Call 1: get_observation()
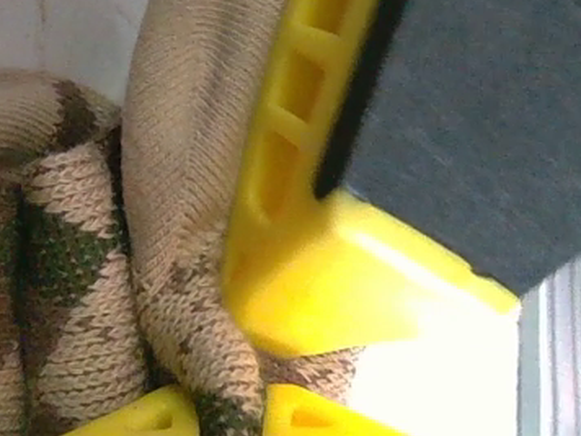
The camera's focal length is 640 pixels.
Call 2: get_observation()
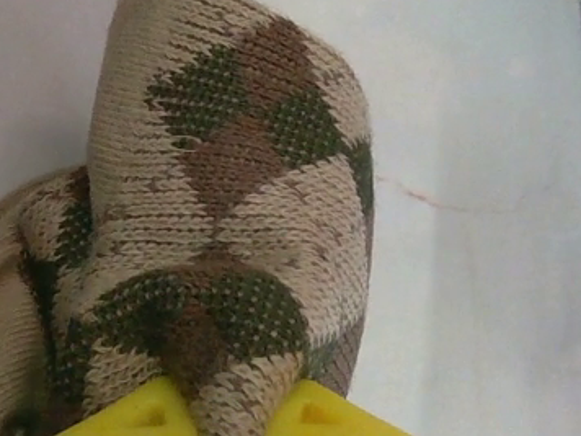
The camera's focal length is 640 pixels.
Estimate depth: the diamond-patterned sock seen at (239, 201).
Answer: It's roughly 3.6 inches from the lens.
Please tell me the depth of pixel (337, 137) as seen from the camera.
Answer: It's 4.0 inches away.
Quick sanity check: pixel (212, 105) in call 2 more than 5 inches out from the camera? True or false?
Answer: False.
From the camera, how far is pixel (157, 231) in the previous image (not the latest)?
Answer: About 3.3 inches.
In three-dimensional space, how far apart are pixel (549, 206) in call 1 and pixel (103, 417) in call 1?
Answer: It's about 2.4 inches.
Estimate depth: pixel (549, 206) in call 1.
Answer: 3.1 inches from the camera.
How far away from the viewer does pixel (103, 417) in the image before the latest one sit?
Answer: 3.2 inches or so.
